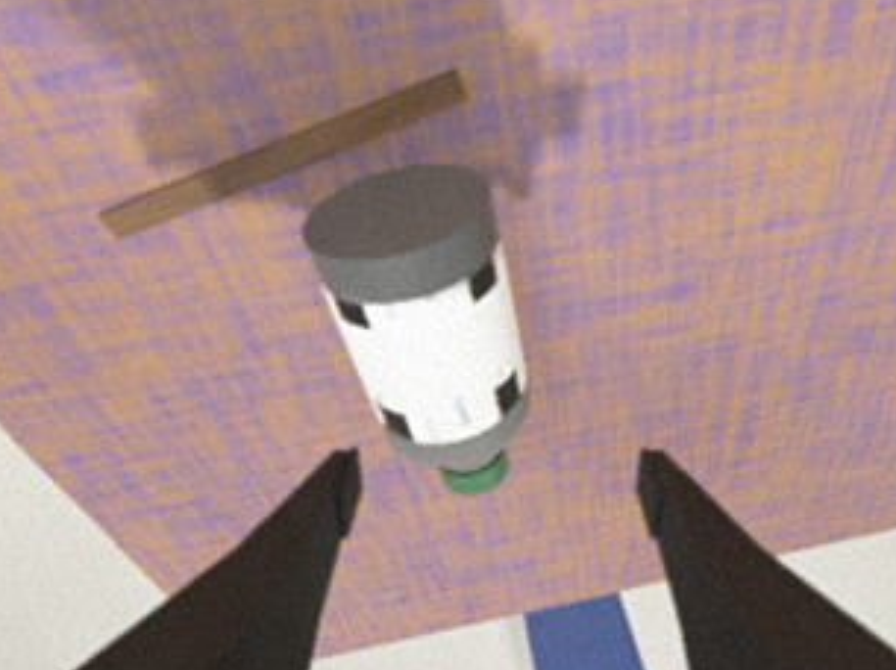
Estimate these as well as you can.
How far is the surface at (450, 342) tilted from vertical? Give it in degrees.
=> 76 deg
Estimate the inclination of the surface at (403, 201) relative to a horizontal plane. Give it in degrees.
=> 90 deg
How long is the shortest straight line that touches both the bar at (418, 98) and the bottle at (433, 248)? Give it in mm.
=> 10 mm
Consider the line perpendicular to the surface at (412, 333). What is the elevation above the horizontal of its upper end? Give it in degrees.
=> 84 deg
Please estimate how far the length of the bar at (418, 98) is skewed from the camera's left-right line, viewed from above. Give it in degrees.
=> 21 deg
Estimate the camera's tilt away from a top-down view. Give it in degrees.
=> 37 deg
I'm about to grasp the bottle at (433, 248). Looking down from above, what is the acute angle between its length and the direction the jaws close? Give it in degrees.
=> 80 deg
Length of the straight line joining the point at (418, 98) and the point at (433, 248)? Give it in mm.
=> 58 mm
